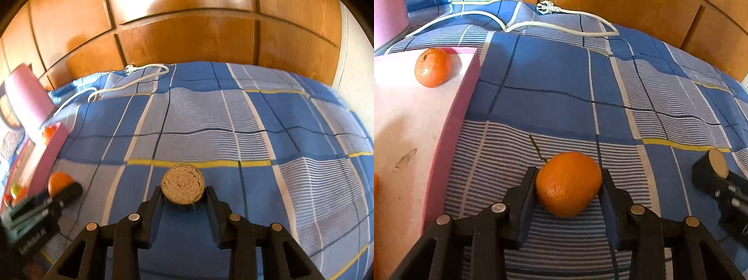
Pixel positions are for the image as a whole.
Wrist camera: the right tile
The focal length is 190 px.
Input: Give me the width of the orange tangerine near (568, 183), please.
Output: Around 1.3 inches
